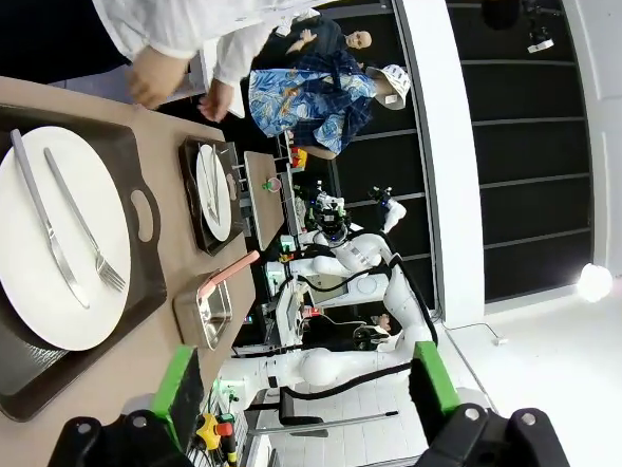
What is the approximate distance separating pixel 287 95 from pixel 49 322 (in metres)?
1.794

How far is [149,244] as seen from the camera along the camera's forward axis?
57.6 cm

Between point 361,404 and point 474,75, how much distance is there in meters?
4.176

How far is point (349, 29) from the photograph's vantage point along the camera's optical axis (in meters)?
4.414

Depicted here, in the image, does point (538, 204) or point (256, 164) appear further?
point (538, 204)

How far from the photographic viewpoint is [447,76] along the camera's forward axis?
430.9 cm

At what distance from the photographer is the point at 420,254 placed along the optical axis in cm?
511.3

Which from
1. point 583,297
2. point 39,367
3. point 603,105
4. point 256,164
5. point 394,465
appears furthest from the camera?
point 583,297

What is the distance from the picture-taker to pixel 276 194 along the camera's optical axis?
9.627ft

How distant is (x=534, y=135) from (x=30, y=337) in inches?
222.21

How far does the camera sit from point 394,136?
4.747m

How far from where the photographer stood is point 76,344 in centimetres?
34.7

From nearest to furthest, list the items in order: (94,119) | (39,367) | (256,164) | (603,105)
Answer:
1. (39,367)
2. (94,119)
3. (256,164)
4. (603,105)

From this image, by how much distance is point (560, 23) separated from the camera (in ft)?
13.538

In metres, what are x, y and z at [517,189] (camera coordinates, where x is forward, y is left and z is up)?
(4.765, -2.858, 0.620)

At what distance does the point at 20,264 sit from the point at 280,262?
2.091m

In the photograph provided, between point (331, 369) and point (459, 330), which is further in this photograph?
point (459, 330)

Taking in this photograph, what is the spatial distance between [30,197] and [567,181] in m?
6.013

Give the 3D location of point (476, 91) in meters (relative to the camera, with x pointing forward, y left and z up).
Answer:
(4.451, -2.155, 1.852)

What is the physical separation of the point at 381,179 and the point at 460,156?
107.0cm

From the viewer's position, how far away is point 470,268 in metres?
4.820

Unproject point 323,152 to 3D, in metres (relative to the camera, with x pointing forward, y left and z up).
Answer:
(2.057, -0.070, 0.439)

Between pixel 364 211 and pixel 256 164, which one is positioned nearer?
pixel 256 164
